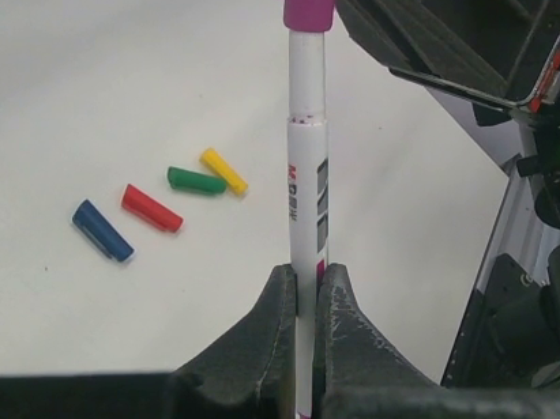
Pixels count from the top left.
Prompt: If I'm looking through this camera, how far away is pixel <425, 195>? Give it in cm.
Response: 53.3 cm

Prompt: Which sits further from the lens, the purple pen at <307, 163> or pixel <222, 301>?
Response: pixel <222, 301>

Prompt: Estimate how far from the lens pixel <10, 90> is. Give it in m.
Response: 0.345 m

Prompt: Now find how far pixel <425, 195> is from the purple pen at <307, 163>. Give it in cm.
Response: 43.0 cm

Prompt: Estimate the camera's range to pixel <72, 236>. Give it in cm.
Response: 32.2 cm

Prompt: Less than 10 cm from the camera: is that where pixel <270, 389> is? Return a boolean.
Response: true

